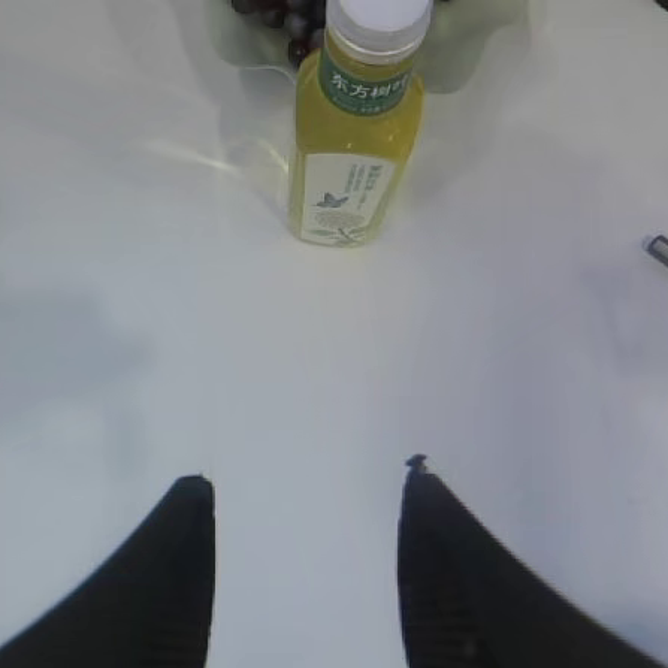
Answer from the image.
Query: Can you see if the bottle located at [360, 93] is left of the fingertips? Return a boolean.
Result: False
Query: Tell me whether the bottle located at [360, 93] is above or below the gripper axis in the wrist view, and how far. Round it. Tell me briefly.
Result: It's 6 cm up.
Query: Can you tell how far the bottle located at [360, 93] is from the camera? Round it. Tell me briefly.
Result: The camera is 32 cm from the bottle located at [360, 93].
